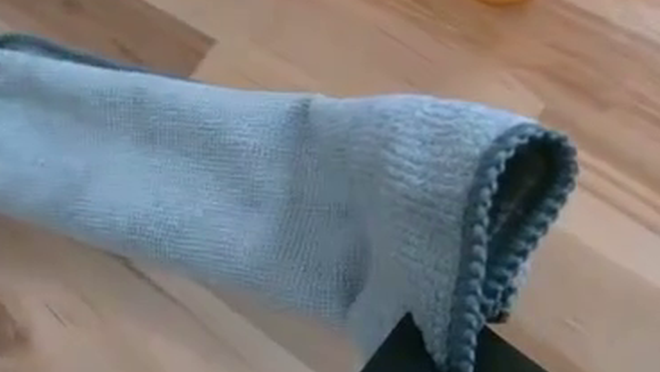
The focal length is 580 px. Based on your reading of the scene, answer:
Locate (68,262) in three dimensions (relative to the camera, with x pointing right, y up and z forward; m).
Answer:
(-0.109, -0.033, 0.254)

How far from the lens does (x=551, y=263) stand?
18.9 cm

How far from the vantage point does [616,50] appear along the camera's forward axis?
205mm

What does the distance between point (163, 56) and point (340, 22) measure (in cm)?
8.3

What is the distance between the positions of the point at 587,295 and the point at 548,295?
0.013 metres

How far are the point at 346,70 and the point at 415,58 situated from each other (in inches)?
1.12

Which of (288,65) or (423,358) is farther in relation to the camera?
(288,65)

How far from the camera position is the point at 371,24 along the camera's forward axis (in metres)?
0.242

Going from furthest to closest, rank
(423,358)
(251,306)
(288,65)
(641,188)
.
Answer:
(288,65) → (251,306) → (641,188) → (423,358)

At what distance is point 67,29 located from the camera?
296 mm

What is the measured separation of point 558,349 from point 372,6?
152 millimetres

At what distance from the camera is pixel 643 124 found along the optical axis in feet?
0.634

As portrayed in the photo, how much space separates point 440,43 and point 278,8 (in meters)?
0.075

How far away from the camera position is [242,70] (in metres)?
0.255

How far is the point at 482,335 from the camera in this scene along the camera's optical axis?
0.092 meters

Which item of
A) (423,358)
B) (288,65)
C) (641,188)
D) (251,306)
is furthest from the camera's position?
(288,65)

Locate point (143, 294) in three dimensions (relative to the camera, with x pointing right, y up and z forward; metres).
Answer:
(-0.074, -0.043, 0.237)

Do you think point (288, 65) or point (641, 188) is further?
point (288, 65)

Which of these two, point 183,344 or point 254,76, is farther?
point 254,76

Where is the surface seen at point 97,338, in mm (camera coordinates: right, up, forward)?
(-93, -62, 237)

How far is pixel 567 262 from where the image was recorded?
0.614ft

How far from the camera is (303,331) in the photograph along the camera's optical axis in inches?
8.25

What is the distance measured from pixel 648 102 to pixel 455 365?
0.156 meters
